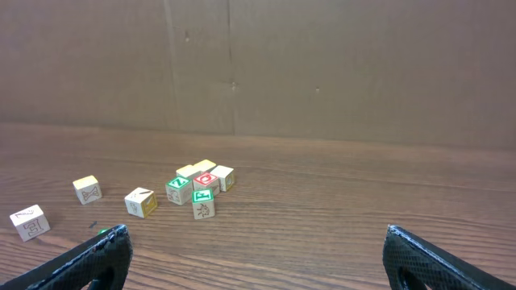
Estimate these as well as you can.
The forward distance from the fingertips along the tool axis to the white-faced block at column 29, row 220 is 19.4 cm.
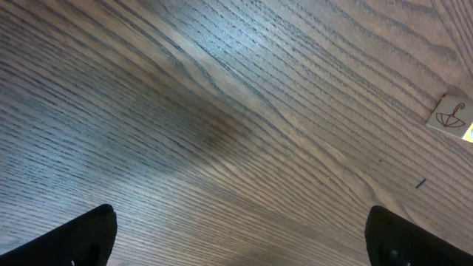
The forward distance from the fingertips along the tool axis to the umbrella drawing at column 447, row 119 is 11.7 cm.
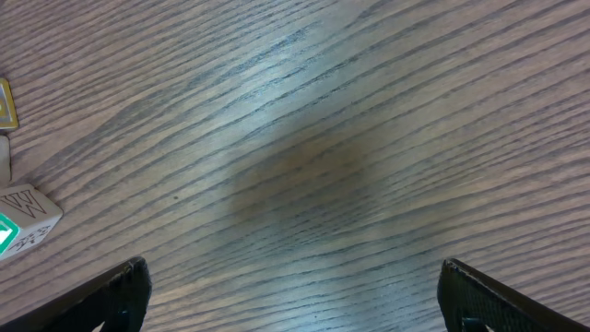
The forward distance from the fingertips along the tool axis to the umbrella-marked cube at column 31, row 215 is 7.6 cm.
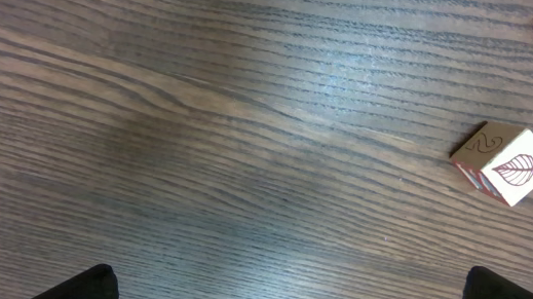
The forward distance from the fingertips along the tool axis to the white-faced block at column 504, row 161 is 7.9 cm.
